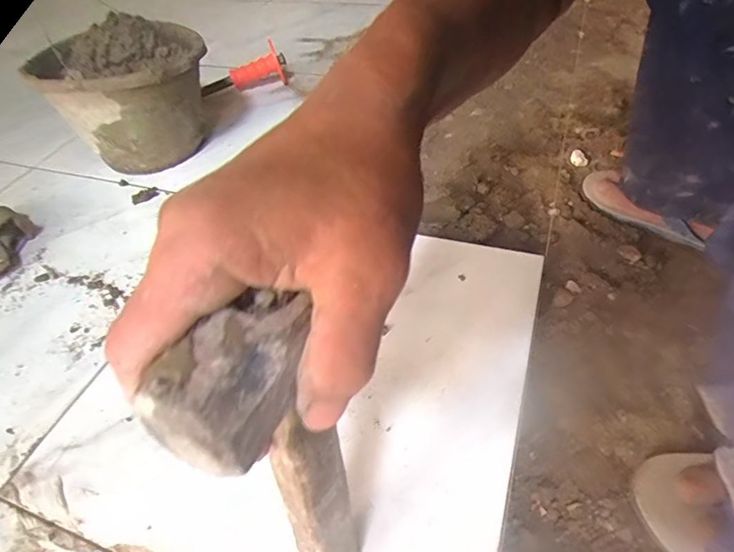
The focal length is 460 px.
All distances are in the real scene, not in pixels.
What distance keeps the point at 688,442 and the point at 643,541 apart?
0.306 feet

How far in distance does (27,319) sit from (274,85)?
23.12 inches

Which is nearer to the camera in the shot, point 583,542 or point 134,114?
point 583,542

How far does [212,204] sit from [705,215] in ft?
1.760

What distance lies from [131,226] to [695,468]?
2.200 feet

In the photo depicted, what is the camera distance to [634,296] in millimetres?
495

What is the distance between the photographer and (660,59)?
41.0 centimetres

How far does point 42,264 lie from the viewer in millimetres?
596

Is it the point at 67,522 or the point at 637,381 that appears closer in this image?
the point at 67,522

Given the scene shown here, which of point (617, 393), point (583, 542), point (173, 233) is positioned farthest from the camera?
point (617, 393)

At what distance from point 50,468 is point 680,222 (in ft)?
2.204

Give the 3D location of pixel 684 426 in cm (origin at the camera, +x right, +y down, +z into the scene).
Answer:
(27.3, 12.9, 39.4)

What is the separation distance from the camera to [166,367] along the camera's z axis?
0.130m

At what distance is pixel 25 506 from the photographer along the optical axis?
383mm

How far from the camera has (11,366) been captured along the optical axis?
480mm

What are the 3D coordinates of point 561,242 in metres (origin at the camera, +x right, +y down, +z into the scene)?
(0.235, -0.041, 0.555)

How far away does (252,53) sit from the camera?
1116mm

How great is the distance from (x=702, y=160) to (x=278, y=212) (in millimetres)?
494

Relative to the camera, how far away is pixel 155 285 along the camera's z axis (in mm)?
130

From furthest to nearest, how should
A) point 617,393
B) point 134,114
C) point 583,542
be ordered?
point 134,114
point 617,393
point 583,542

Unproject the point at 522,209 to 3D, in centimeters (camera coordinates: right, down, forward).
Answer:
(20.8, -8.9, 61.5)

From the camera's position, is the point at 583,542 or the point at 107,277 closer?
the point at 583,542

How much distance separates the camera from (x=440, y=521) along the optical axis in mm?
339
